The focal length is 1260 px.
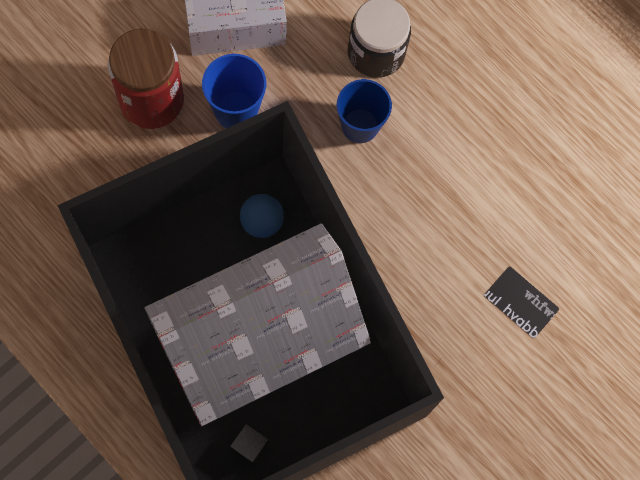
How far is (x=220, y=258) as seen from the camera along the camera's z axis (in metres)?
1.631

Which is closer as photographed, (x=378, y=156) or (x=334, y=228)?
(x=334, y=228)

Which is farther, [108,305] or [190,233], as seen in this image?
[190,233]

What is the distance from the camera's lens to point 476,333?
1621 mm

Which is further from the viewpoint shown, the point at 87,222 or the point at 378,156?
the point at 378,156

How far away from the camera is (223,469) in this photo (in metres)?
1.560

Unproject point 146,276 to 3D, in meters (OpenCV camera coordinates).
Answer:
(-0.223, 0.047, 1.621)

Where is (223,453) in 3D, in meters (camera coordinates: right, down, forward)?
(-0.120, 0.266, 1.565)

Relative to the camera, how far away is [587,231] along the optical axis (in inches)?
65.48

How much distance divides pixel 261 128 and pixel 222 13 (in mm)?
206

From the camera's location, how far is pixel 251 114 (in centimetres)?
162.0

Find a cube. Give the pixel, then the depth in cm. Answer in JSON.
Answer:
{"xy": [249, 444], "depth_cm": 153.6}

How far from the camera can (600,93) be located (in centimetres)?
171.6

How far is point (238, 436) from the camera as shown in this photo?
5.047 feet

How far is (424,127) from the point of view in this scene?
5.555ft

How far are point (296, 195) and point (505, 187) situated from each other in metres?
0.279

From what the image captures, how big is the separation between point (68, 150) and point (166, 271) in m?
0.212

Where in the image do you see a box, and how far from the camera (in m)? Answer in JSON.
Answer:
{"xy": [260, 323], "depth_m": 1.387}

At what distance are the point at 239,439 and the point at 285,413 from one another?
0.075 metres
